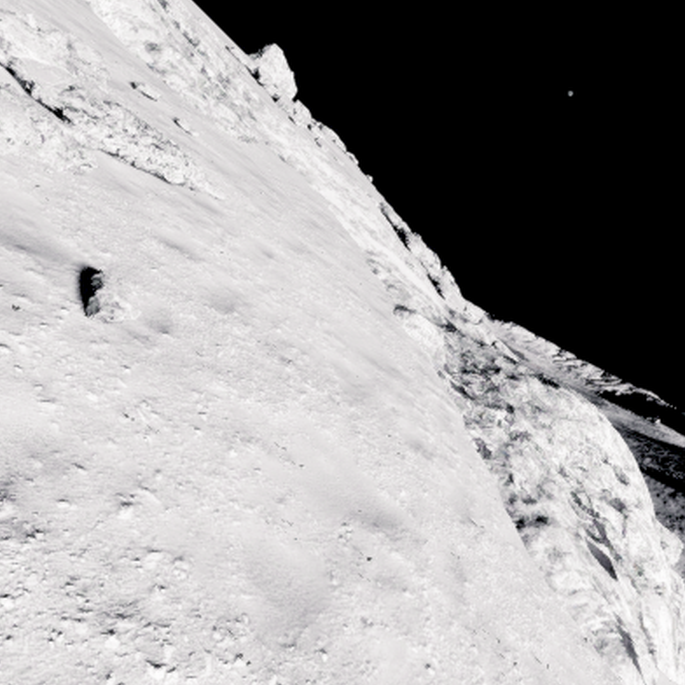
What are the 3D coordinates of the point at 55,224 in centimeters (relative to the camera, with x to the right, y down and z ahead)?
(-291, -118, 626)

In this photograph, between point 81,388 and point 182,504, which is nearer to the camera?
point 182,504

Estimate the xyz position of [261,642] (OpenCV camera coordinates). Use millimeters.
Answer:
(-544, 2068, 3777)

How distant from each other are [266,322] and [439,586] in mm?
4102

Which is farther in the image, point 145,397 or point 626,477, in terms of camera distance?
point 626,477

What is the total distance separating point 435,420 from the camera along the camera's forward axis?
9520mm

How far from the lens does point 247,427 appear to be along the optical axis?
563cm

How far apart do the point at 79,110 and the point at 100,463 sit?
6.05 m

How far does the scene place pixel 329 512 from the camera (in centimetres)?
539

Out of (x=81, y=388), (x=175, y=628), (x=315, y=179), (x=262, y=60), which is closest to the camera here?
(x=175, y=628)

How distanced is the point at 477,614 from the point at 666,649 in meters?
7.47

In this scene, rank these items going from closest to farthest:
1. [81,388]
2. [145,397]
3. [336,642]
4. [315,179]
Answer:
1. [336,642]
2. [81,388]
3. [145,397]
4. [315,179]

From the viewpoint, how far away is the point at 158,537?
3954 millimetres

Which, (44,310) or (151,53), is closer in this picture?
(44,310)

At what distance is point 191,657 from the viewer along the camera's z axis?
3.40m

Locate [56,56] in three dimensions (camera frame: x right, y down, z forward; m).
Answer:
(-3.99, -4.02, 8.85)

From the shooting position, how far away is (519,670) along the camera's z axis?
18.6 feet

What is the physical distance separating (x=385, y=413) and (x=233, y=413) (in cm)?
301

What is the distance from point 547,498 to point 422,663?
20.7 feet

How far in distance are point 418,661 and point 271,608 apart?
59.5 inches

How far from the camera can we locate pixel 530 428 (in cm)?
1161

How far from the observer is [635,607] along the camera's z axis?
9.75 m

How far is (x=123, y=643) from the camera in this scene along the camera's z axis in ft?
10.6
